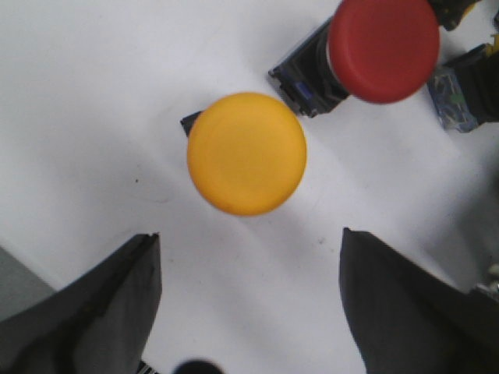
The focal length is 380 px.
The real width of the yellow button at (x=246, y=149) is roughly 4 cm.
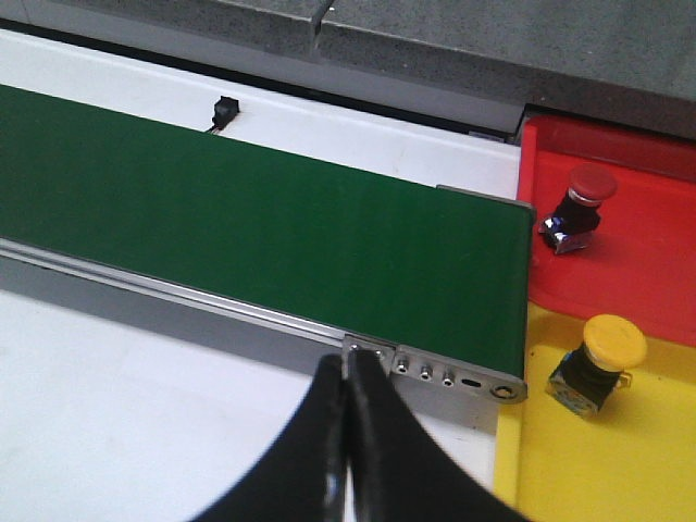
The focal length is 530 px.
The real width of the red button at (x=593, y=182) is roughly 3 cm.
